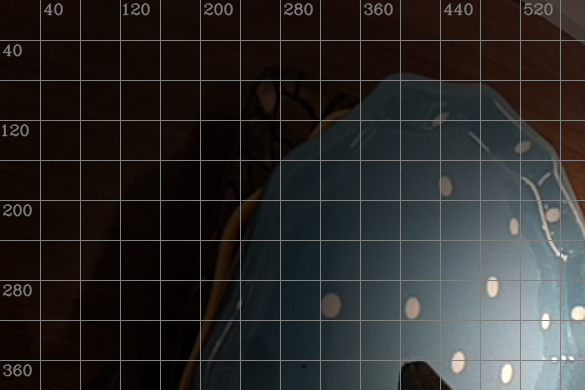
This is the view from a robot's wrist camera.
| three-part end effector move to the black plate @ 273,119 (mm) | right 2; up 13; forward 99 |
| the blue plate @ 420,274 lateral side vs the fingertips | right |
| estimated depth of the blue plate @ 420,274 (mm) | 164 |
